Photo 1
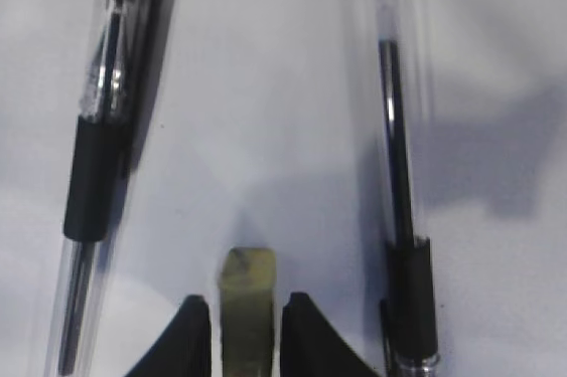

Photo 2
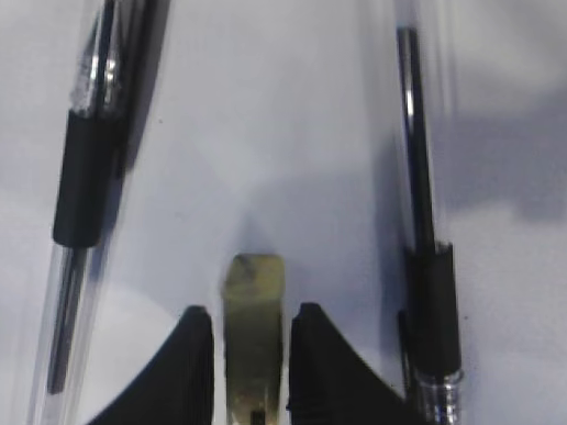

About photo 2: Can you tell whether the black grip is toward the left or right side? left
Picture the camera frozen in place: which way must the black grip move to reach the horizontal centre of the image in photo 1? right
